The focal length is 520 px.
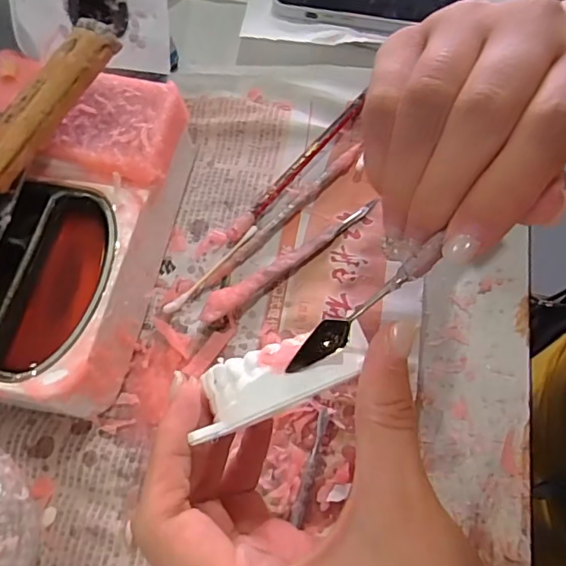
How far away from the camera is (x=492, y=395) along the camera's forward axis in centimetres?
28.6

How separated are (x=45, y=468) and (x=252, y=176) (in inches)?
8.43

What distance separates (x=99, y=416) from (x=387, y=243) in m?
0.189

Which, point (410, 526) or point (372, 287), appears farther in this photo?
point (372, 287)

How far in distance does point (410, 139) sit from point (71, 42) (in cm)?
20.2

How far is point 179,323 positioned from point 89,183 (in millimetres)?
94

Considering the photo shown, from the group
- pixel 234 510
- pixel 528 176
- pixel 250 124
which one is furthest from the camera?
pixel 250 124

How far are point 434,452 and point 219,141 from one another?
0.805 ft

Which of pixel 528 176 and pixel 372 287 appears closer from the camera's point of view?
pixel 528 176

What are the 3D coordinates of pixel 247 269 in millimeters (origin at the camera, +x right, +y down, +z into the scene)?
(-22, -8, 322)

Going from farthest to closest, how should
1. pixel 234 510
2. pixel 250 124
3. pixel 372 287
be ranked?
pixel 250 124 → pixel 372 287 → pixel 234 510

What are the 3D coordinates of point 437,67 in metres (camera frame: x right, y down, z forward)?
(0.046, -0.065, 0.156)

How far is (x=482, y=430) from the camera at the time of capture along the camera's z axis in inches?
10.90

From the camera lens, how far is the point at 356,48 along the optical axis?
15.48 inches

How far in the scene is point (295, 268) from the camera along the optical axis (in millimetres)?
318

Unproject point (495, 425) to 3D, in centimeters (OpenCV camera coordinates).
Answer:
(11.4, 7.6, 27.8)

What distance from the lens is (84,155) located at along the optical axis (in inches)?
11.29

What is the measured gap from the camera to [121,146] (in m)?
0.289

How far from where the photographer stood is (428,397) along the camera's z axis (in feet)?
0.936

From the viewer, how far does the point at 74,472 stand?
0.885 feet

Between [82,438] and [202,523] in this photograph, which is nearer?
[202,523]

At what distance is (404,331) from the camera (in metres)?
0.163

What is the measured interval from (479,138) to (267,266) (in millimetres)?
187
